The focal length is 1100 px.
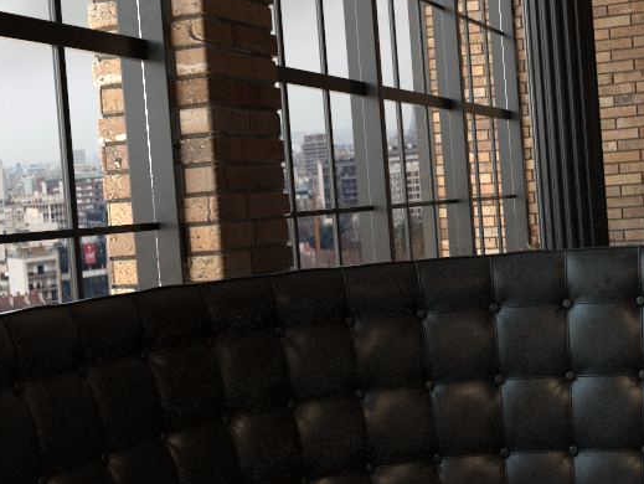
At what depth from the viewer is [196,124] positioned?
3.37m

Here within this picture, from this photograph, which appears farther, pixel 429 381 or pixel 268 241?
pixel 268 241

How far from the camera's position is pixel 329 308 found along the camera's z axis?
2620 millimetres

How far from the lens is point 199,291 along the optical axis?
8.12ft

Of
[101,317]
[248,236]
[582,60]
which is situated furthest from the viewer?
[248,236]

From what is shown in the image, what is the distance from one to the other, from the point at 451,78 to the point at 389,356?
144 inches

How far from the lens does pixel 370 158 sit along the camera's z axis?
4954 mm

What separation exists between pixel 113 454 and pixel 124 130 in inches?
53.4

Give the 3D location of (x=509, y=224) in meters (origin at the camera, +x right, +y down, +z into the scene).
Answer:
(1.21, -0.12, 7.05)

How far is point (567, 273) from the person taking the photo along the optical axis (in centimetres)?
263

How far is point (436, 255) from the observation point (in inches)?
225

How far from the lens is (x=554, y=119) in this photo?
305 centimetres

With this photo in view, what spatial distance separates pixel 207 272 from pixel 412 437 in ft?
3.37

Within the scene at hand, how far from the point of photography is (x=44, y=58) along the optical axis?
3.00m

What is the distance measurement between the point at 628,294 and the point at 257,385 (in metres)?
0.90

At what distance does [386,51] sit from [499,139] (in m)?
1.90

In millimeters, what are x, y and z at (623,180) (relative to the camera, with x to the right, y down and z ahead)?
(1926, -392, 6893)

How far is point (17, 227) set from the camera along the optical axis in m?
2.88

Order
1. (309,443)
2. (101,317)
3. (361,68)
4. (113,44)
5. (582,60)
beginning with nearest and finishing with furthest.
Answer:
(101,317) → (309,443) → (582,60) → (113,44) → (361,68)

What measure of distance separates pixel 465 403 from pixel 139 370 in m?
0.80

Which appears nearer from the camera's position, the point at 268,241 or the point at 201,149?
the point at 201,149

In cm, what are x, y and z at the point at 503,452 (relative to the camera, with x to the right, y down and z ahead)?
(43, 50, 262)

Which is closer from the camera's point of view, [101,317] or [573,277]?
[101,317]
